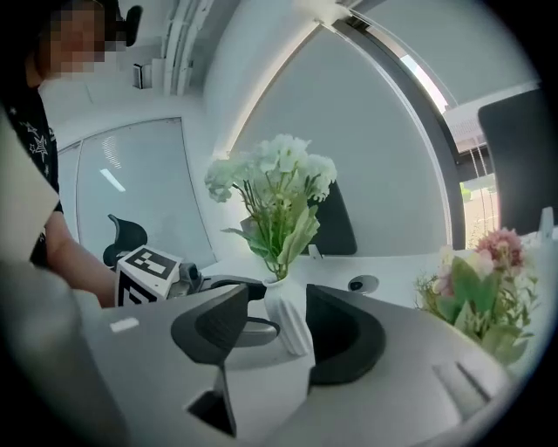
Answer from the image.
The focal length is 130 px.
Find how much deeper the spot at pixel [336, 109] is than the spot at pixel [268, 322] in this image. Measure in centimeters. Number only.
26.3
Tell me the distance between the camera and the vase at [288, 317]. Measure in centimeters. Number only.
13.5
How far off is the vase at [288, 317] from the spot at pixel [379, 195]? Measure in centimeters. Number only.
45.9
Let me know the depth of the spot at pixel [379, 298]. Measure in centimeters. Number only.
18.0
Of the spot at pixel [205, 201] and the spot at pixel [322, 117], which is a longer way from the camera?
spot at pixel [205, 201]
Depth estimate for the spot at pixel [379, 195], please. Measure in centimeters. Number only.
37.8
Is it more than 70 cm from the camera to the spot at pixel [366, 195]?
No
